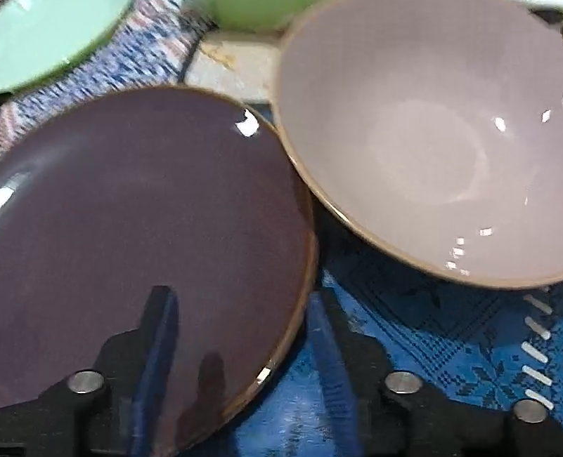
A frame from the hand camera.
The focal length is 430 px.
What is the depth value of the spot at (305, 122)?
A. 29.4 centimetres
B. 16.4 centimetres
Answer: B
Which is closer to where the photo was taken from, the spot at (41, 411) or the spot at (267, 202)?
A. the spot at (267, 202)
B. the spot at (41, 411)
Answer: B
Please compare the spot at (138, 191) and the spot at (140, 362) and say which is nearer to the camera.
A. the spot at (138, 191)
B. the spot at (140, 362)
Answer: B
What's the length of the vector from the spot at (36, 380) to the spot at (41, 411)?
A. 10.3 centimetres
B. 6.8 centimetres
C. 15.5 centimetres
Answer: A
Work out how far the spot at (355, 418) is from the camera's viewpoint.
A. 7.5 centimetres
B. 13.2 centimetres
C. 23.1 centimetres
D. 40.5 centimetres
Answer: A
